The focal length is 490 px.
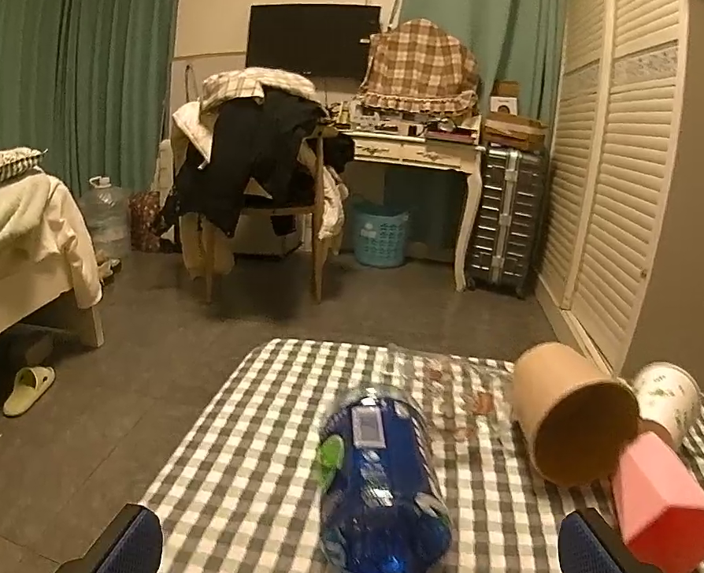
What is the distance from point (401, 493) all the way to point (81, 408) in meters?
1.263

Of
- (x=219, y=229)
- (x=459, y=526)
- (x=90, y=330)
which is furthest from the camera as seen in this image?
(x=219, y=229)

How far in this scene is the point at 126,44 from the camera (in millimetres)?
2746

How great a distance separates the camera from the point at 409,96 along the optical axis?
2323 millimetres

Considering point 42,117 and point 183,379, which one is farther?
point 42,117

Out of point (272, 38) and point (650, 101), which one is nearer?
point (650, 101)

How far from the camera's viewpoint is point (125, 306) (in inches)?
73.96

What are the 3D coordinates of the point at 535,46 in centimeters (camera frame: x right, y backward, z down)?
(96.2, -226.5, -133.6)

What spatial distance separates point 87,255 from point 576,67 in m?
2.186

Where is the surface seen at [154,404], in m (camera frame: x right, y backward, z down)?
(-0.550, -1.238, 0.311)

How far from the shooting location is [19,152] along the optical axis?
1.061m

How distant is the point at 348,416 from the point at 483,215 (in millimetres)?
2077

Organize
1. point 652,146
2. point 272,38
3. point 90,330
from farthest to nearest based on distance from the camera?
1. point 272,38
2. point 90,330
3. point 652,146

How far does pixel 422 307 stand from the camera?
2.063 m

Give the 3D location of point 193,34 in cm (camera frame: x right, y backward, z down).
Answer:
(-96.8, -262.5, -161.1)

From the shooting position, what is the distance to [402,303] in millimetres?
2088

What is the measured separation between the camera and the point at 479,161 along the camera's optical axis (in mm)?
2133

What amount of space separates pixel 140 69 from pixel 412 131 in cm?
189.8

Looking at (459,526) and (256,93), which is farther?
(256,93)

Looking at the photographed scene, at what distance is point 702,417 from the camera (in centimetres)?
39.9

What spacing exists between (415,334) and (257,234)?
102.6 cm

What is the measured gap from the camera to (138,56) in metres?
2.762

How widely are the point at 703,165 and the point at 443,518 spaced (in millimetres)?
1180
